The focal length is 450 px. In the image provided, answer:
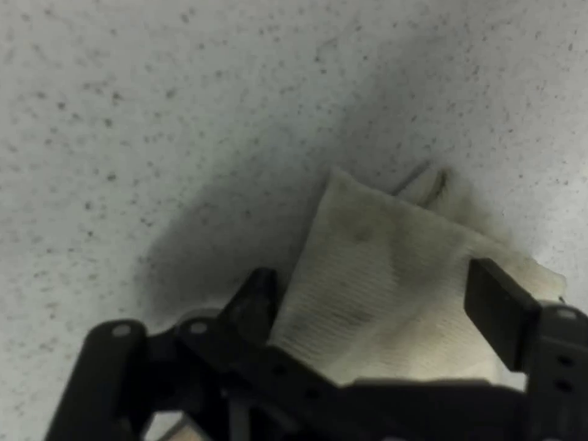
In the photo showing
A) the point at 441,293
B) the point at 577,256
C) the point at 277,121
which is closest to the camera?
the point at 277,121

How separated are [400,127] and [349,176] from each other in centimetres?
2.5

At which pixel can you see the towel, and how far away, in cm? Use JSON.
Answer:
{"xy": [358, 245], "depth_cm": 16.1}

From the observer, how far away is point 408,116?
0.506 feet

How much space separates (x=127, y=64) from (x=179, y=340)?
6.9cm

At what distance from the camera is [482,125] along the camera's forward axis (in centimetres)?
17.3

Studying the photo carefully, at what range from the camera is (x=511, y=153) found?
0.616 feet

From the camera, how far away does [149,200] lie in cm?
12.3

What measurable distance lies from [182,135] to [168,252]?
3.6cm

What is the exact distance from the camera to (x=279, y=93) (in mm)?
129

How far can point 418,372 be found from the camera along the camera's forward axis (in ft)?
0.620

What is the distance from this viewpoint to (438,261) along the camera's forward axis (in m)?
0.176

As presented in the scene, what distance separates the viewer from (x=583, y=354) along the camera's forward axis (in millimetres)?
97

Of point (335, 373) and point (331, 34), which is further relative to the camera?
point (335, 373)

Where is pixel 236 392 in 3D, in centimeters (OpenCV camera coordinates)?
(-1.3, 3.8, 9.8)

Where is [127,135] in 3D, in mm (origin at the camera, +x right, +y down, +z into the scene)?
(-43, -22, 114)

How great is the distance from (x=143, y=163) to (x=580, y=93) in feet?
0.590

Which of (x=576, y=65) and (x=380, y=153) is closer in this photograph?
(x=380, y=153)
